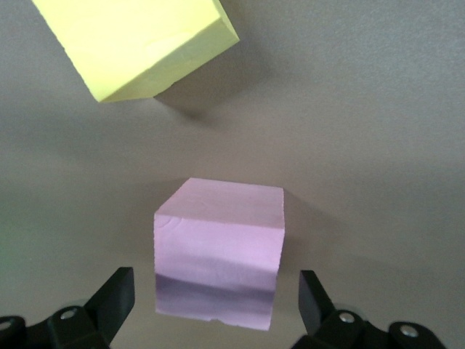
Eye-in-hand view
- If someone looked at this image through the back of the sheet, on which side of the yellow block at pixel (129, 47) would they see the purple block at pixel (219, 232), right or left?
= left
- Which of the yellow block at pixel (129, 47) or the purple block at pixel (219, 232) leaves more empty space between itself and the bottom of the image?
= the yellow block
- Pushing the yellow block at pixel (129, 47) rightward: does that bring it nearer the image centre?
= yes
